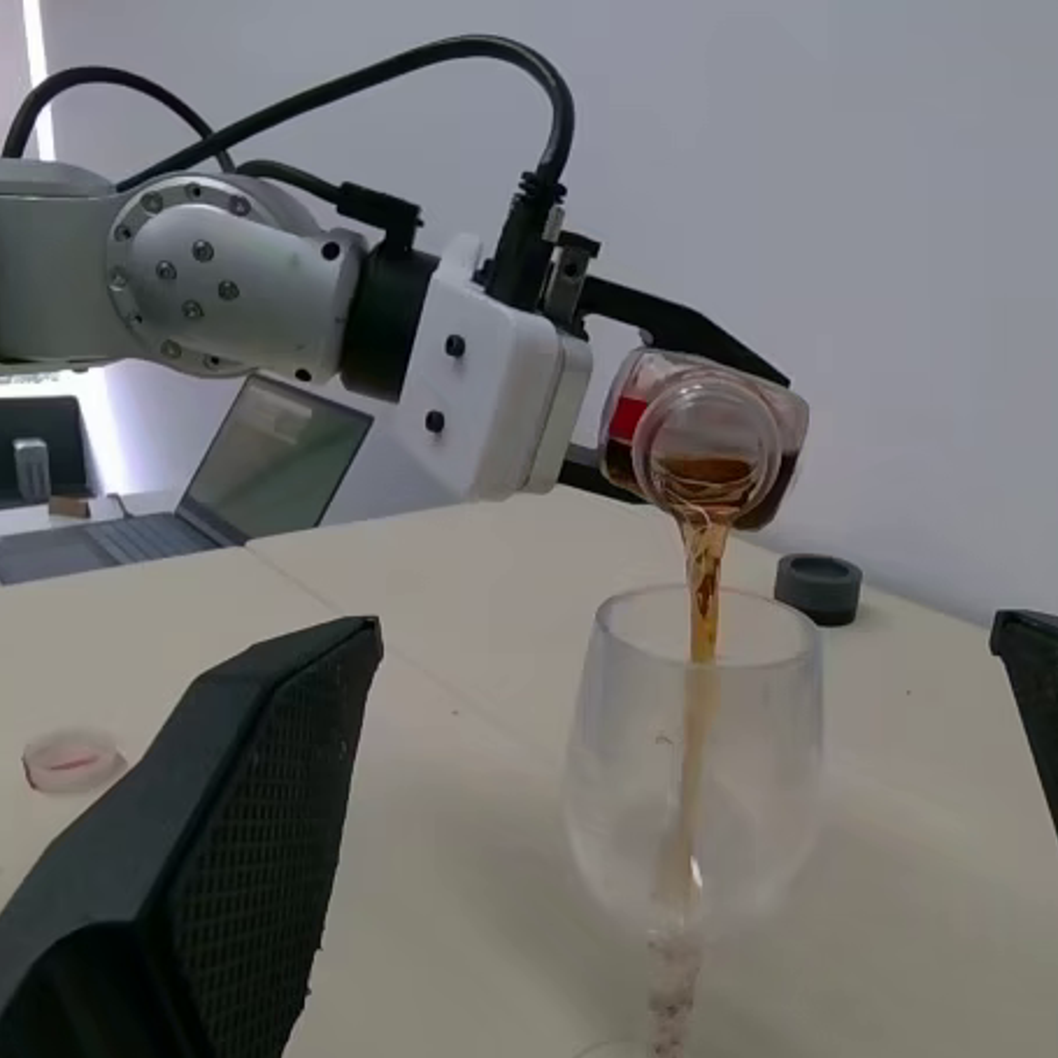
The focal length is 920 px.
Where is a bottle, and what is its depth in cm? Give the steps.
Position in the image: (705, 440)
Edge pixels: (672, 513), (725, 369)
Span in the image = √((725 - 672)² + (513 - 369)²) = 153 px
Physical span ≈ 3.7 cm
Depth = focal length · physical span / span in the image = 920 · 3.7 / 153 = 22.2 cm
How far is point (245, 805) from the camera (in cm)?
6.6
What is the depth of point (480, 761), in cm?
45.9
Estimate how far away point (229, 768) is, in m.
0.066
